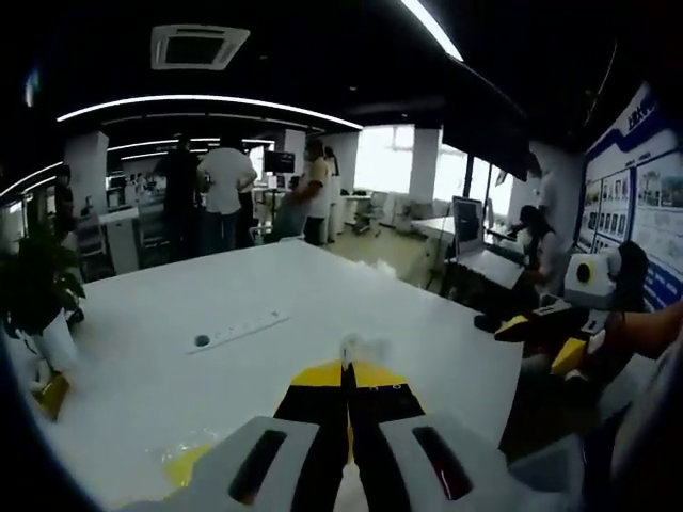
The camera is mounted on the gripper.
Figure out the depth difference between point column 369, row 175 and the closer point column 506, row 283
Give it in feet. 16.3 ft.
Figure out the depth difference between point column 300, row 210 and the closer point column 221, row 290
Give it in feet. 5.3 ft.
Figure out the depth difference between point column 398, row 163 and the closer white power strip @ column 237, row 331
Give it in feet. 15.0 ft.
Figure out the depth difference between point column 290, row 138 and the closer point column 412, row 254
Give it in feet. 7.4 ft.
How far does point column 412, row 254 sit from the white power strip @ column 237, row 331 in feet? 11.9 ft.
